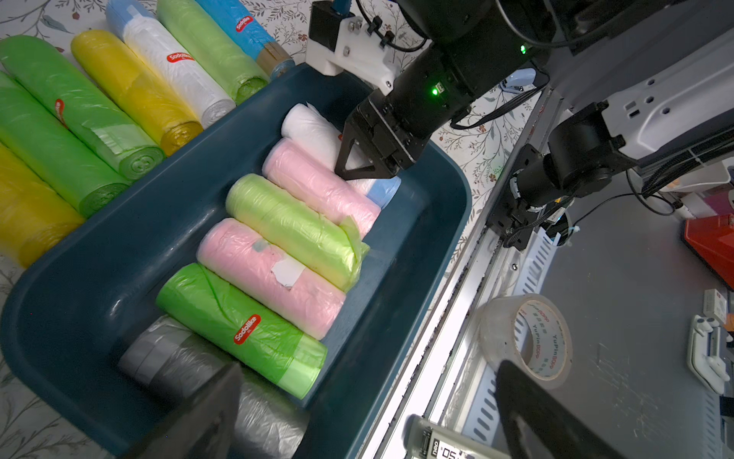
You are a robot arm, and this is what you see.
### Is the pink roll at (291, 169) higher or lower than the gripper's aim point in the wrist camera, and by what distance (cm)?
up: 2

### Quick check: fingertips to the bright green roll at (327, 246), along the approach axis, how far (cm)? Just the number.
15

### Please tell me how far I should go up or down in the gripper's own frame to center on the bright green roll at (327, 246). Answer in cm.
down: 4

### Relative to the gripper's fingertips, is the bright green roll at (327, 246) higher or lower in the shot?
higher

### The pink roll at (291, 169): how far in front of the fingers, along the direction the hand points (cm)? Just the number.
20

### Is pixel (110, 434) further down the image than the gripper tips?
yes

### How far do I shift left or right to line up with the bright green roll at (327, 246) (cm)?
left: 4

